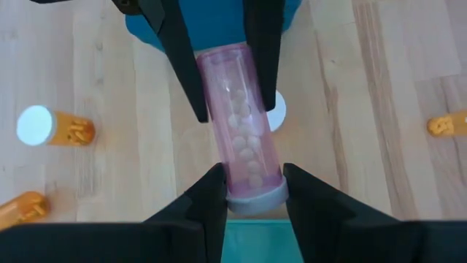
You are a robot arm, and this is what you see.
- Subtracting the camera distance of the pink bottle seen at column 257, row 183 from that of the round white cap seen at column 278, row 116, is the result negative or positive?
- Positive.
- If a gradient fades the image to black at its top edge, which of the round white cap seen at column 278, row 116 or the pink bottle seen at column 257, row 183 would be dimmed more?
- The round white cap.
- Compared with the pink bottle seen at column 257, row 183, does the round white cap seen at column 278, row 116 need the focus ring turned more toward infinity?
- Yes.
